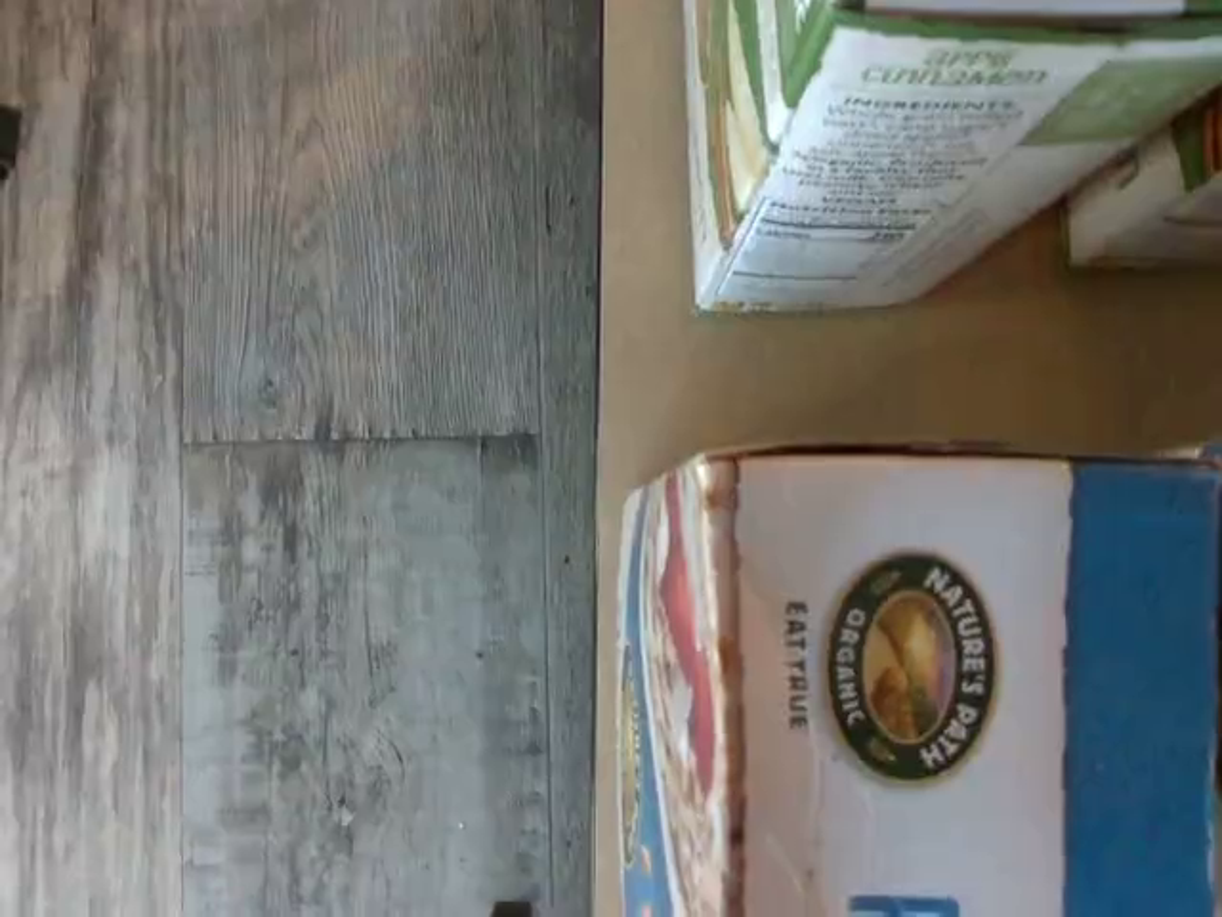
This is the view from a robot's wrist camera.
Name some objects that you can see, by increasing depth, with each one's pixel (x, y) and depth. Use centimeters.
1. white and blue cereal box: [854, 682]; 14.5 cm
2. green and white box: [841, 157]; 19.5 cm
3. green and white box: [1161, 203]; 28.4 cm

